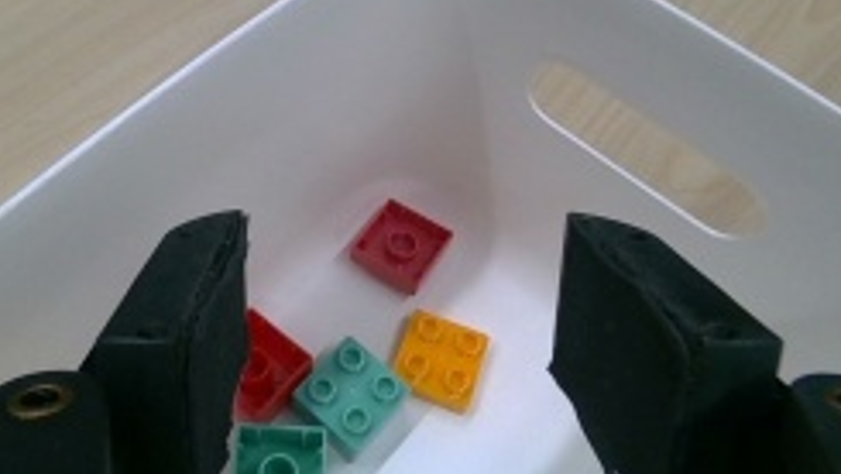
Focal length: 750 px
Relative to the camera, the bricks sit at a depth of 10.7 in.
The true width of one of the bricks is 1.3 in.
